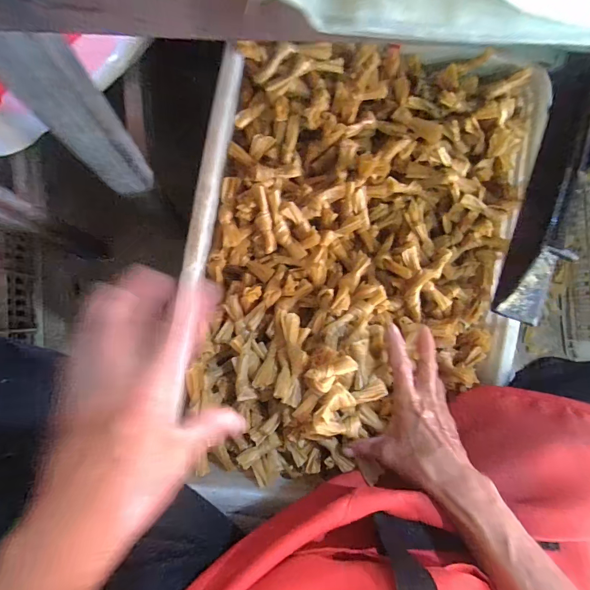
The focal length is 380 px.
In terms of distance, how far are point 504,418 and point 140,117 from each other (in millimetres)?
501

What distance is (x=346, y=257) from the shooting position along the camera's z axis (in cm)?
44.3

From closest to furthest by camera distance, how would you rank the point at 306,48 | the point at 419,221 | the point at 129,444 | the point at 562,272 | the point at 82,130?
the point at 129,444 → the point at 82,130 → the point at 306,48 → the point at 419,221 → the point at 562,272

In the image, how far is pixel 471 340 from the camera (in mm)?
428

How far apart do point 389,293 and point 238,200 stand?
20.2cm

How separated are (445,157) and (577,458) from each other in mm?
326

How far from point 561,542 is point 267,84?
0.509 metres

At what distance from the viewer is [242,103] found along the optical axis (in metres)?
0.423

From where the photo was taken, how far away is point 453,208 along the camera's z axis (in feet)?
1.449

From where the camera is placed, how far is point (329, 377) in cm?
34.2

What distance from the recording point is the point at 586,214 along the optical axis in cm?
69.9

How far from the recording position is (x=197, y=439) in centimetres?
22.1

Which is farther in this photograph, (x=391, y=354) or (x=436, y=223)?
(x=436, y=223)

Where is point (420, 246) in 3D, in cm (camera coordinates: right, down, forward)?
(15.2, -5.9, 45.5)

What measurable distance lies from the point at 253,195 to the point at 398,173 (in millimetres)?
176

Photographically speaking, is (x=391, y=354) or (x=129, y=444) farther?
(x=391, y=354)

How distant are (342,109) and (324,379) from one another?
28.9cm

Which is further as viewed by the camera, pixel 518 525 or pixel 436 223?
pixel 436 223

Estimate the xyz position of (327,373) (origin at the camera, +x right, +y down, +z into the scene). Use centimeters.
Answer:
(3.1, 7.3, 34.3)

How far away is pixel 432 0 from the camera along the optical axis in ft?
0.379

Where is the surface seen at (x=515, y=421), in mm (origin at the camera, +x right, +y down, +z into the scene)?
(219, 126, 360)

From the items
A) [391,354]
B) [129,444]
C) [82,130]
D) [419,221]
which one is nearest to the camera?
[129,444]

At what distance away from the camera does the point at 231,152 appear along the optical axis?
1.355 feet
